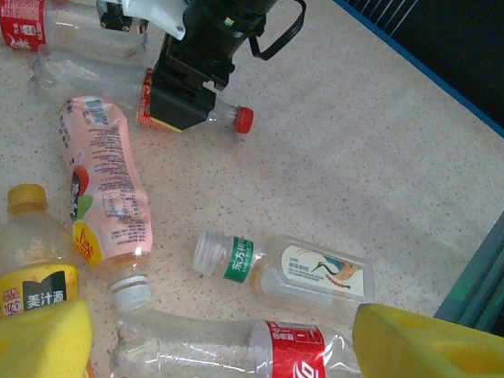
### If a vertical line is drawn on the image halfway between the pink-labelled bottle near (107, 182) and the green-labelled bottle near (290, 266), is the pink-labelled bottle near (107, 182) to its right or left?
left

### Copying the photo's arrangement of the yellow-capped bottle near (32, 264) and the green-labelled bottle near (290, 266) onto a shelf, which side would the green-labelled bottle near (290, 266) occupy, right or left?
right

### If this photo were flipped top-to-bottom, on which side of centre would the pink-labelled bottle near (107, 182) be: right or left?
left

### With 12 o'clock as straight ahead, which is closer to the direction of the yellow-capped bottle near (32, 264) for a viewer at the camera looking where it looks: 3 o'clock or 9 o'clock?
9 o'clock

